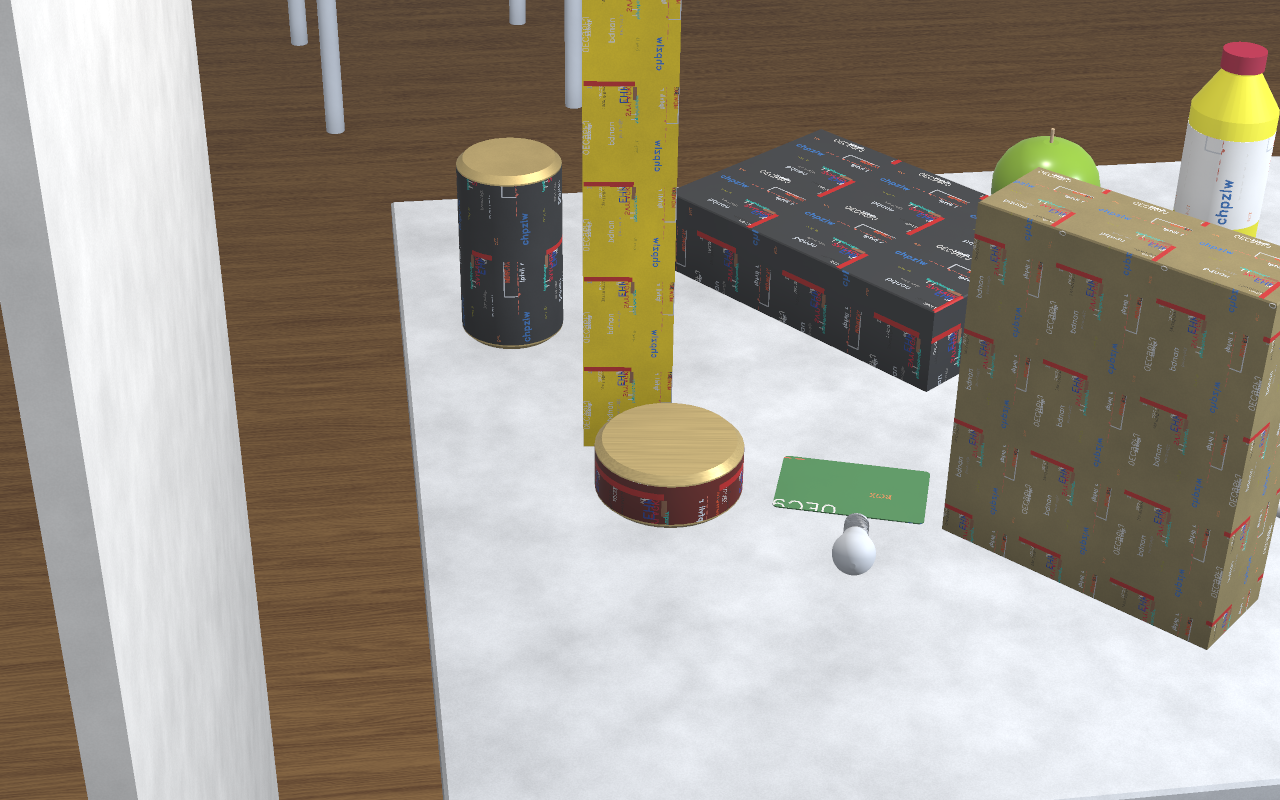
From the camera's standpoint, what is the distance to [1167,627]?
3.389 feet

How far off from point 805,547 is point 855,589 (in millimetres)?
45

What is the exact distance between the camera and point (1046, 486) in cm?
105.0

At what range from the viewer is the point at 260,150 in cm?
299.3

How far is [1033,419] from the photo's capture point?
1038 mm

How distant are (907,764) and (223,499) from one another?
23.71 inches

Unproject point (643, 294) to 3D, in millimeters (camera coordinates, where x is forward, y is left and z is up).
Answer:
(1127, -2, 60)

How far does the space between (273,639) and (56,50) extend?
1308mm

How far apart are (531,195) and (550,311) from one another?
0.087m

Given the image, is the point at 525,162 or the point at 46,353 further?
the point at 525,162

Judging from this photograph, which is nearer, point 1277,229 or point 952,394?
point 952,394

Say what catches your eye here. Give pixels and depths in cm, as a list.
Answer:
- bottle [1229,143]: 137.3 cm
- box [839,250]: 127.7 cm

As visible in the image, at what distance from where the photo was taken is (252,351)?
2478 millimetres

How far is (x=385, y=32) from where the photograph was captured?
341.7 cm

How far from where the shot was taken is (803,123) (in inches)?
122.23

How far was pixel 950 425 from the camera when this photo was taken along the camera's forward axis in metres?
1.206

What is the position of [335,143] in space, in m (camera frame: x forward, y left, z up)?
(3.018, 0.463, 0.390)
